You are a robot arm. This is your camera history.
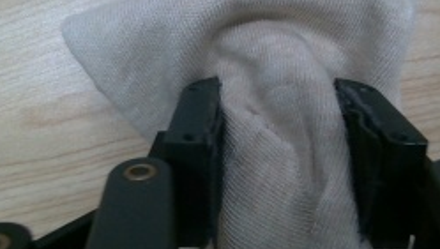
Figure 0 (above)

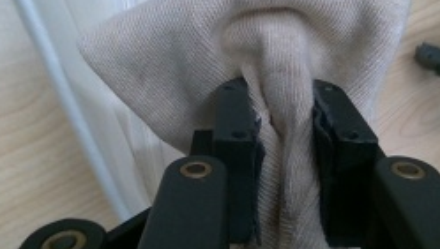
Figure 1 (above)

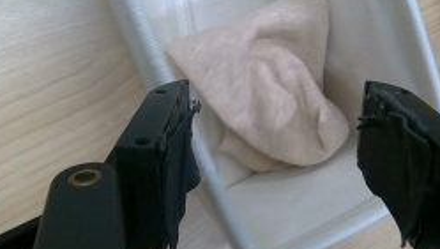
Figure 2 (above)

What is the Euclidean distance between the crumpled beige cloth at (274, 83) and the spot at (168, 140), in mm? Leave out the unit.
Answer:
124
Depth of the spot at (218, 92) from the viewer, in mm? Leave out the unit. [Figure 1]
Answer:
106
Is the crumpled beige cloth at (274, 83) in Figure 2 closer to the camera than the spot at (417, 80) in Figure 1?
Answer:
yep
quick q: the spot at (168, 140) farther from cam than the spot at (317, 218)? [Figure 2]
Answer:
nope
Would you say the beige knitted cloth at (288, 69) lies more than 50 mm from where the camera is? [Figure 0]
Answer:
yep
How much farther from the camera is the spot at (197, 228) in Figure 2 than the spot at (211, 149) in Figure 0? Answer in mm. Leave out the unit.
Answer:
165
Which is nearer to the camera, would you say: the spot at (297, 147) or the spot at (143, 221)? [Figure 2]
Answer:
spot at (143, 221)
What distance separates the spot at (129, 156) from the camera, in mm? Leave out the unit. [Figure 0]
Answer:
121
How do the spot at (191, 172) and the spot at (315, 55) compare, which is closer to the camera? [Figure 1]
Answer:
spot at (191, 172)
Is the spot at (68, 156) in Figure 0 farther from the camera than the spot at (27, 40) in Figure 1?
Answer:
nope
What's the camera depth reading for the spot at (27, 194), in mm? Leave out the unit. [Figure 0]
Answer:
124
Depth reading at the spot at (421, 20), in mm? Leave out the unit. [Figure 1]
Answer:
287
